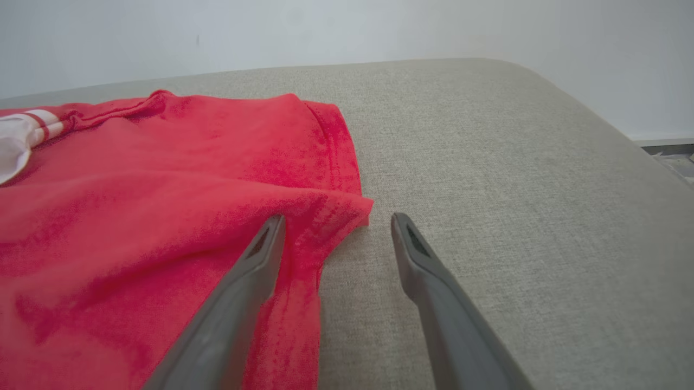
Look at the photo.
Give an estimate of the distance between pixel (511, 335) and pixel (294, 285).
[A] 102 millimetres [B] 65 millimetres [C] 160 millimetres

A

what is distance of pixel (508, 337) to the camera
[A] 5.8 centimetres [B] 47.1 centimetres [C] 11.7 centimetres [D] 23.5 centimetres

C

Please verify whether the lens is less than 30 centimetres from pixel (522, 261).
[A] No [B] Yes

B

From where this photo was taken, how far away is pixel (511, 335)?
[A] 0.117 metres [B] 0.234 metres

A

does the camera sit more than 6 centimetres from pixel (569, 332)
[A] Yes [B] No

A

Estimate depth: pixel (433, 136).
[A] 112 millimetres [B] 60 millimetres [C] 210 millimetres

C

